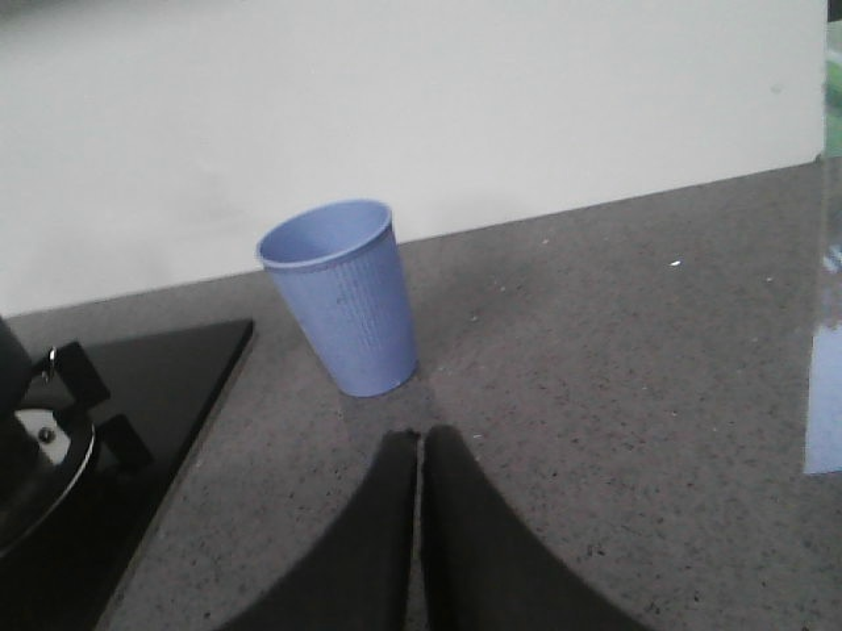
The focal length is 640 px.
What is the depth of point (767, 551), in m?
0.258
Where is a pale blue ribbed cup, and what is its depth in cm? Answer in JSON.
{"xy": [332, 259], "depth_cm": 33.6}
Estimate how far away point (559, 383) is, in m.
0.374
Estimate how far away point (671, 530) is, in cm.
27.6
